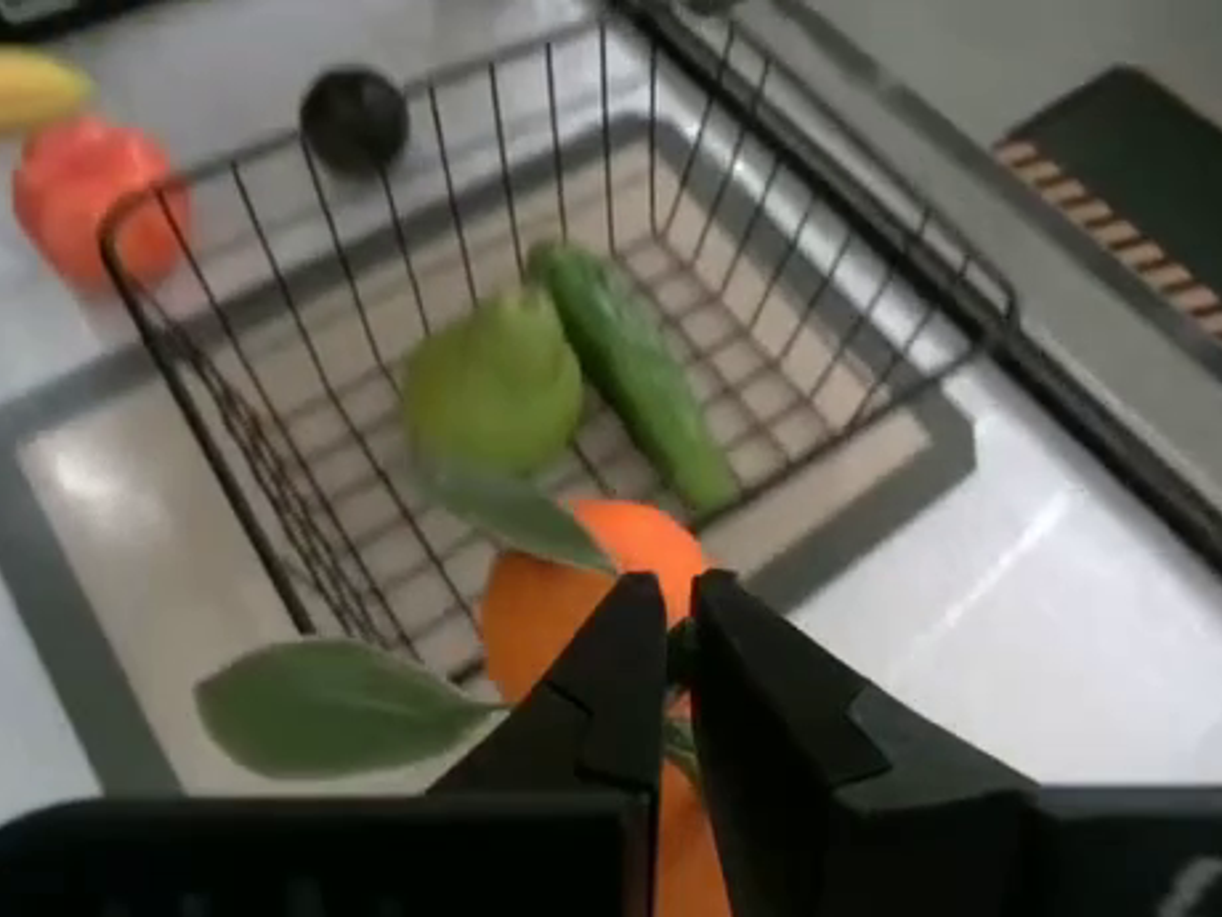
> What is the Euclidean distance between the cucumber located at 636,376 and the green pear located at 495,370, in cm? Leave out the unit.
7.6
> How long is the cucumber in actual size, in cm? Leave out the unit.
15.1
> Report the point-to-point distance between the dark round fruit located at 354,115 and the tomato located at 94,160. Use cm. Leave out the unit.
12.4
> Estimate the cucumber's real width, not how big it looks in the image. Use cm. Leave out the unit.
3.8
